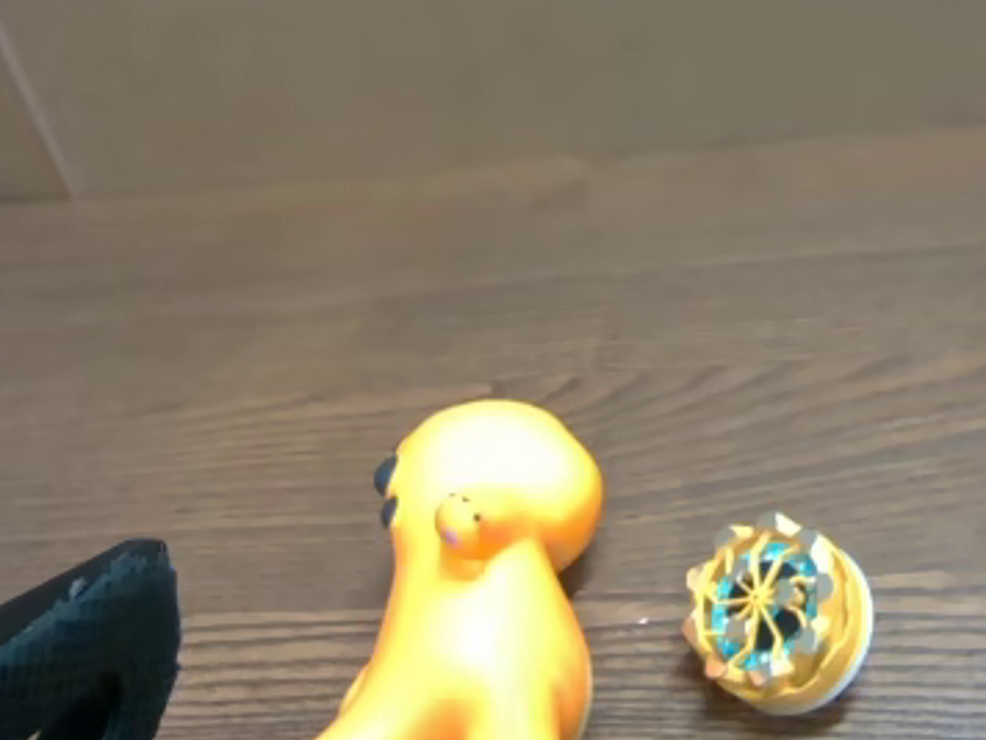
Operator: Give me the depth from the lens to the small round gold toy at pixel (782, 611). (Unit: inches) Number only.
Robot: 9.8
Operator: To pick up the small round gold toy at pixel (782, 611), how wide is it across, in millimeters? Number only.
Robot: 52
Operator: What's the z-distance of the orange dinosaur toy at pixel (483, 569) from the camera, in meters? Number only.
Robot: 0.229
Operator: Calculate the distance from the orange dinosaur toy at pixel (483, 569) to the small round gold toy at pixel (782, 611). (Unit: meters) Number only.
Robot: 0.084
